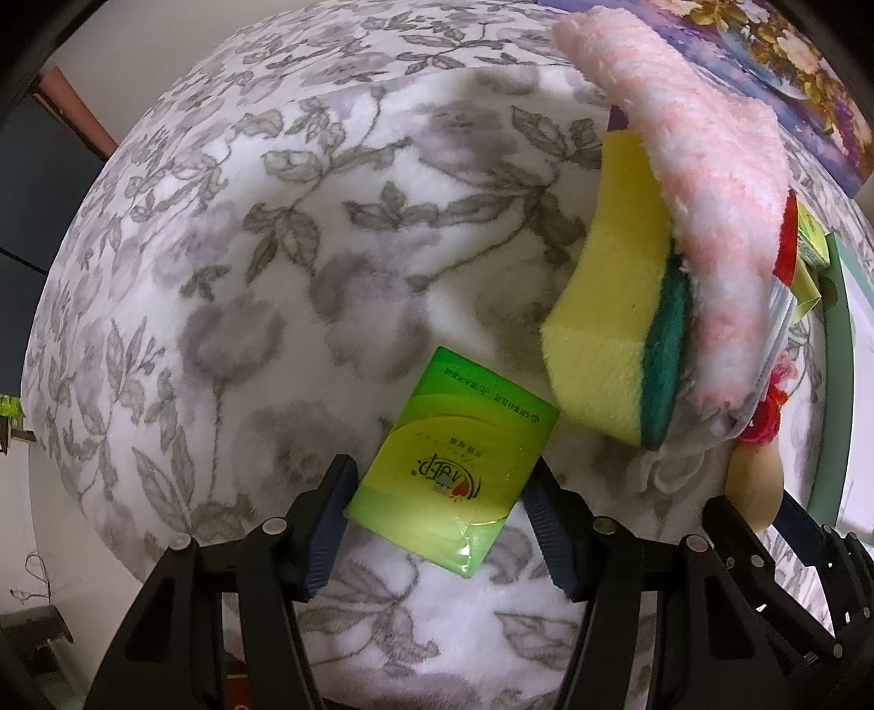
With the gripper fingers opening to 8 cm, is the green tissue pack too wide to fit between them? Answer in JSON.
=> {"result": false}
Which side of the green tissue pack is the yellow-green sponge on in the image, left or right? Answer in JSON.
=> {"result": "right"}
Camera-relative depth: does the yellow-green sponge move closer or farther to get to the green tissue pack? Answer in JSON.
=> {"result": "farther"}
